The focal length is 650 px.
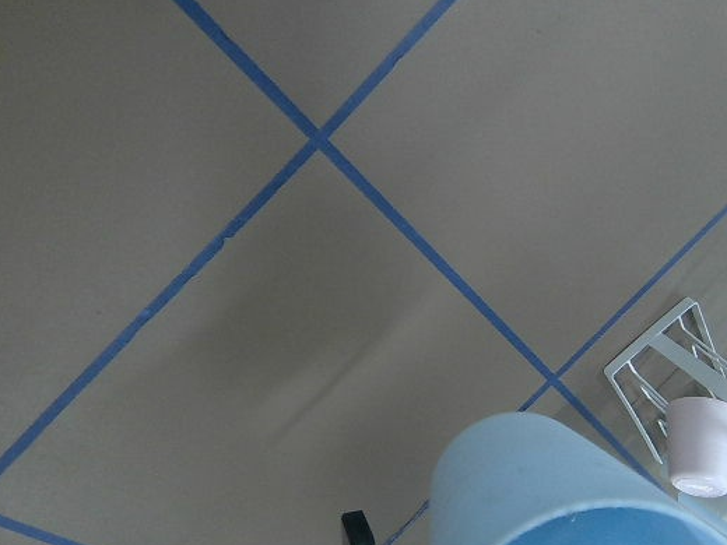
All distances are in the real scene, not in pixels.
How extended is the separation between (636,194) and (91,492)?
1.869 feet

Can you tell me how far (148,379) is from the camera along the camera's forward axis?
0.524 m

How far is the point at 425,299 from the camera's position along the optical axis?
0.594 metres

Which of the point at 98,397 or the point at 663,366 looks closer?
the point at 98,397

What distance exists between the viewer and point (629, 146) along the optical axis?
1.989 feet

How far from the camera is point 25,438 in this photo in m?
0.506

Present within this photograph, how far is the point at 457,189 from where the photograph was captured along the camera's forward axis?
555 millimetres

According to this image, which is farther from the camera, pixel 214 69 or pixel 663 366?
pixel 663 366

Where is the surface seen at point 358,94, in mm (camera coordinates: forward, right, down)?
(488, -3, -132)

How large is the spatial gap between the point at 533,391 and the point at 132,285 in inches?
17.19

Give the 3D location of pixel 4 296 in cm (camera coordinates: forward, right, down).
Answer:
(45.6, -24.5, 1.7)

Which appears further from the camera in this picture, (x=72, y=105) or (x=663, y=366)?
(x=663, y=366)

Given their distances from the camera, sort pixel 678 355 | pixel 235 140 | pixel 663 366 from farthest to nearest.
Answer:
pixel 663 366 → pixel 678 355 → pixel 235 140

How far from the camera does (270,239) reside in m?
0.512

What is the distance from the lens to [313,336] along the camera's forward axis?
22.27 inches

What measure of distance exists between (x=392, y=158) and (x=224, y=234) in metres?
0.144

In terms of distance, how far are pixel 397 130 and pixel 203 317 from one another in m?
0.212

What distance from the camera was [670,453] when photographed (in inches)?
26.02

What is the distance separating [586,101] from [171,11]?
349 millimetres

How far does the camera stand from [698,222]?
0.687m

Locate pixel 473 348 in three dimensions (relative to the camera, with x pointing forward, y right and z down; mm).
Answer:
(644, 110, 76)

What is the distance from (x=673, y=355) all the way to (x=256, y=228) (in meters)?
0.479

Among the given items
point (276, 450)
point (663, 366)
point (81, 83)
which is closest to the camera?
point (81, 83)
